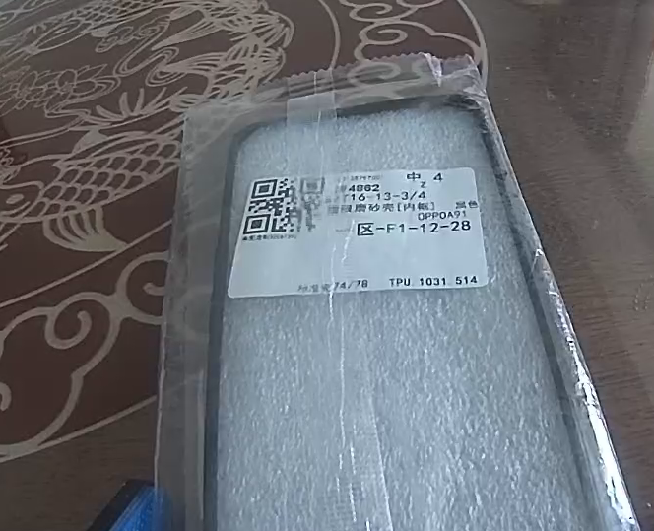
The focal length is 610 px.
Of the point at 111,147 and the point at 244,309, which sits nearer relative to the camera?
the point at 244,309

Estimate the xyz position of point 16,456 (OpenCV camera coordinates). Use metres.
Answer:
(-0.079, 0.045, 0.132)

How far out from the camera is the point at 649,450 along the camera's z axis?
11.1 centimetres

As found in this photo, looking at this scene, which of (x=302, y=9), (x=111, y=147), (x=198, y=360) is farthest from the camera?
(x=302, y=9)

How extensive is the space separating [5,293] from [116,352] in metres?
0.052

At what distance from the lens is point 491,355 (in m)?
0.113

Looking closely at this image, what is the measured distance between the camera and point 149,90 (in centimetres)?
22.8

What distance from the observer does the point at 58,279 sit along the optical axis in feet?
0.550

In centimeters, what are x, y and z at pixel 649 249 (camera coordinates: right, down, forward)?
(8.6, -0.5, 14.6)

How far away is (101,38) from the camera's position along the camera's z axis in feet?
0.888

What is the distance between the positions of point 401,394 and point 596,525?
0.043 meters

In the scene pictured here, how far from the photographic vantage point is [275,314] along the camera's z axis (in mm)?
128

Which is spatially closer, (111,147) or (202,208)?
(202,208)

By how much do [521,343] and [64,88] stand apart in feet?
0.733

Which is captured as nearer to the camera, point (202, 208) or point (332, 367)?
point (332, 367)

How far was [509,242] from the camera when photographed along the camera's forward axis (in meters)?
0.132

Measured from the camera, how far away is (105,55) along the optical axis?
0.841ft

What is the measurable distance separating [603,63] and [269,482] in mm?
195

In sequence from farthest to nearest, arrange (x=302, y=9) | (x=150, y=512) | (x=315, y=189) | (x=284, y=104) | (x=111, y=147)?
(x=302, y=9) → (x=111, y=147) → (x=284, y=104) → (x=315, y=189) → (x=150, y=512)

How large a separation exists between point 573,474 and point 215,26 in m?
0.238

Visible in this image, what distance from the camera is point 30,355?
0.151 metres

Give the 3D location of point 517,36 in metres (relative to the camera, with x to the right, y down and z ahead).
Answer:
(0.073, -0.094, 0.224)

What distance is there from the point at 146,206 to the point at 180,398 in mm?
76
